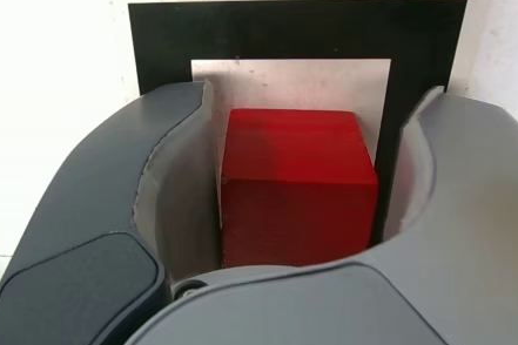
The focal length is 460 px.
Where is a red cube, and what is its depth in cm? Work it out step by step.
Position in the image: (298, 175)
Edges: (221, 188), (376, 188)
Apparent size = 376 - 221 = 155 px
Physical size ≈ 3.9 cm
Distance = focal length * physical size / apparent size = 460 * 3.9 / 155 = 11.6 cm
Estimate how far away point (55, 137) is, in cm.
16.6
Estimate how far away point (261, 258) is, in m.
0.130
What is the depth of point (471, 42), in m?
0.133
